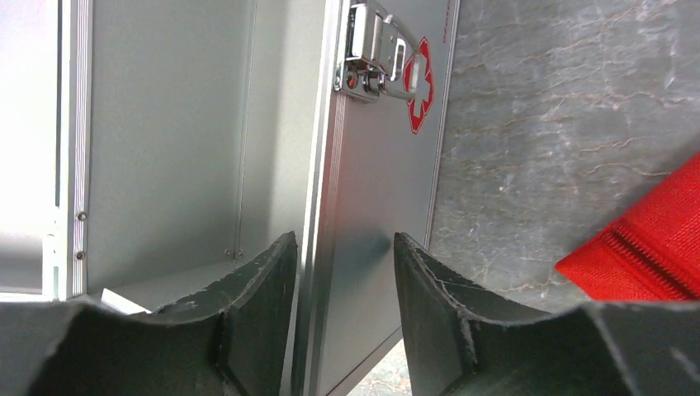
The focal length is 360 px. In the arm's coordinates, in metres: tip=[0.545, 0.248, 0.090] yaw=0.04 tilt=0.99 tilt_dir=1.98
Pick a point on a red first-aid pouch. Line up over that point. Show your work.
Red first-aid pouch: at (637, 263)
Where the gripper would land: (404, 227)
Error right in the image ≈ 0.108 m
Error up in the image ≈ -0.009 m
Image right, in the arm's axes = (cos(yaw), sin(yaw)) = (cos(0.04), sin(0.04)) = (0.999, 0.040)
Image up, in the arm's axes = (-sin(yaw), cos(yaw)) = (-0.040, 0.999)
Move = error right · image right + error up · image up = 0.108 · (0.999, 0.040) + (-0.009) · (-0.040, 0.999) = (0.108, -0.005) m
New position = tip + move = (0.545, 0.248) + (0.108, -0.005) = (0.653, 0.243) m
Length of the move = √(0.108² + (-0.005)²) = 0.108 m
Already lined up (within 0.02 m)? 0.108 ≥ 0.02, so no
